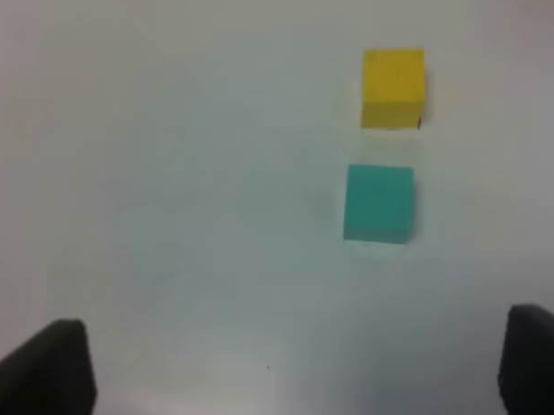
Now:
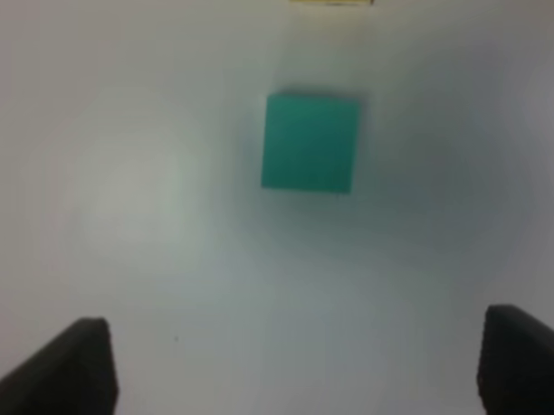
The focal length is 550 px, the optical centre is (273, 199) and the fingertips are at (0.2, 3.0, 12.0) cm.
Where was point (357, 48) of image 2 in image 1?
[409, 152]
